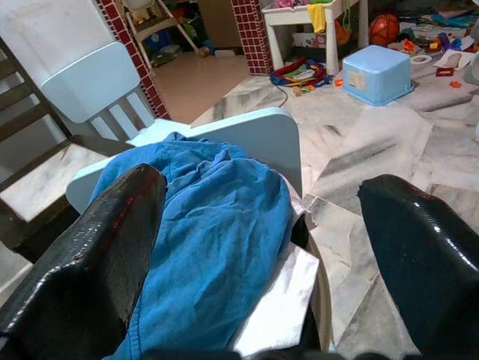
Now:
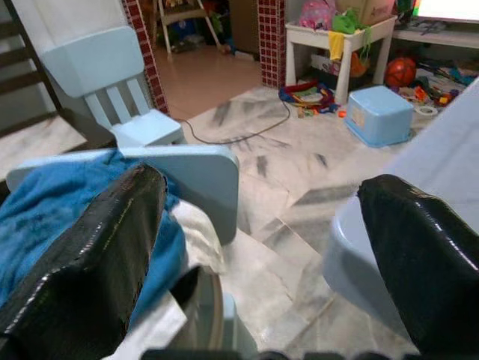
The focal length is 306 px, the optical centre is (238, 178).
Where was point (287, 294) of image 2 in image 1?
[342, 261]
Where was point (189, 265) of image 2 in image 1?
[297, 213]
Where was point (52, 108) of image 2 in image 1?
[61, 138]
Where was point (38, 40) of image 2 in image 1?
[35, 73]
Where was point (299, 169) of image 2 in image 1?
[313, 143]
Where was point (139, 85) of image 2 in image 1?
[139, 98]
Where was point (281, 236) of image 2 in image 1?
[317, 209]
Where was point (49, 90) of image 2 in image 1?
[57, 120]
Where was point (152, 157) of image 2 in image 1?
[211, 133]
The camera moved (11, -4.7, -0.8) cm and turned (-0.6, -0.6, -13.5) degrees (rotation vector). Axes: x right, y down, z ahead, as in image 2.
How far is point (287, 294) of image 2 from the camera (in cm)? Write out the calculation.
Same point in image 1: (342, 261)
Lens distortion: small
Corrected for the turn = (342, 261) rotated by (0.6, 0.6, 13.5) degrees = (323, 280)
Disparity in x = 323 - 287 = 36 px
Pixels from centre = 323 - 238 = 85 px
Depth = (focal length · move right - pixels from centre · move ahead) / disparity = (306 · 11 - 85 · (-0.8)) / 36 = (3366 - (-68)) / 36 = 3434 / 36 = 95.4 cm
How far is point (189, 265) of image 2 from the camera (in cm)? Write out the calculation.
Same point in image 1: (297, 213)
Lens distortion: small
Corrected for the turn = (297, 213) rotated by (0.6, 0.6, 13.5) degrees = (291, 223)
Disparity in x = 291 - 189 = 102 px
Pixels from centre = 291 - 238 = 53 px
Depth = (focal length · move right - pixels from centre · move ahead) / disparity = (306 · 11 - 53 · (-0.8)) / 102 = (3366 - (-42.4)) / 102 = 3408.4 / 102 = 33.4 cm
